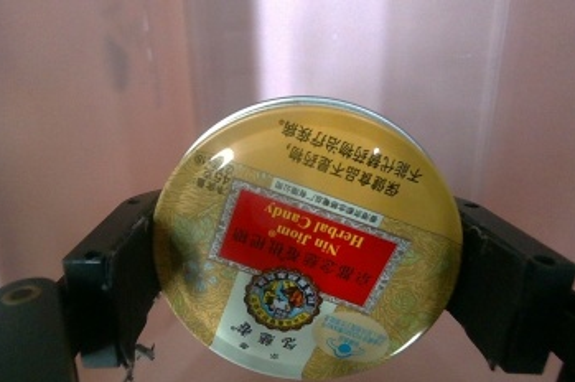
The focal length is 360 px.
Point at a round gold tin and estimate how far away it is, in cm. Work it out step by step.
Location: (307, 229)
Endpoints: (155, 237), (460, 237)
Apparent span = 460 − 155 = 305 px
Real span ≈ 7.0 cm
Depth = focal length × real span / apparent span = 360 × 7.0 / 305 = 8.3 cm
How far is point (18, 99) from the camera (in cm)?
19.8
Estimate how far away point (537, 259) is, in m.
0.07
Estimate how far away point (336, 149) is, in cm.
7.4
